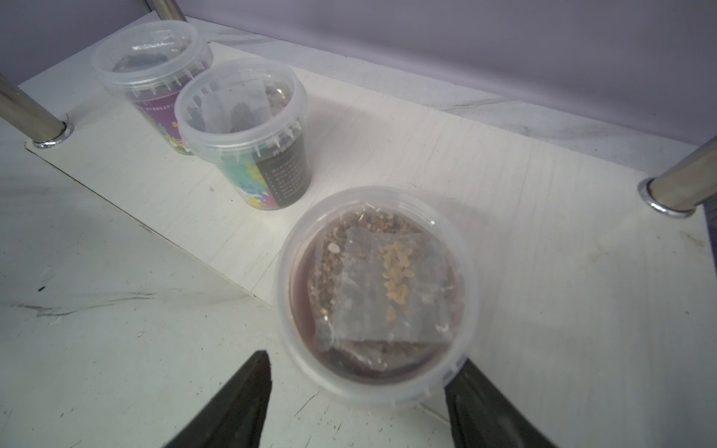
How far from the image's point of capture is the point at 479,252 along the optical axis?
0.16 meters

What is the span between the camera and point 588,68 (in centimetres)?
30.2

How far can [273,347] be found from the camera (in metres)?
0.19

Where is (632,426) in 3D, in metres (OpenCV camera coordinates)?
(0.124, 0.087, 0.112)

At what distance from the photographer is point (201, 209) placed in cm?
17.9

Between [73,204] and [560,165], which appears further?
[73,204]

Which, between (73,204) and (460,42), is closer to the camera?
(73,204)

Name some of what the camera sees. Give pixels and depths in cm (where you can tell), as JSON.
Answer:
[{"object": "seed container", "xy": [372, 287]}, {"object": "shelf", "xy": [543, 271], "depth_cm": 14.9}]

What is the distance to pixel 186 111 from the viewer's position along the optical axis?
133 millimetres

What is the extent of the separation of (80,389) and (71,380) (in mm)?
11

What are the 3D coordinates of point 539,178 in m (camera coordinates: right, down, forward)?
(0.135, -0.027, 0.183)

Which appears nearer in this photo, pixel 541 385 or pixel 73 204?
pixel 541 385

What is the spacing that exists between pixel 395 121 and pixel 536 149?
0.11m

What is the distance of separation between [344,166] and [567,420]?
18.1 centimetres

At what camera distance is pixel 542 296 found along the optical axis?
0.14m

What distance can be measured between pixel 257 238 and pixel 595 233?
0.22 meters

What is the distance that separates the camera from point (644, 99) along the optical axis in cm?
29.8

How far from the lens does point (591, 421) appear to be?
11.4 cm
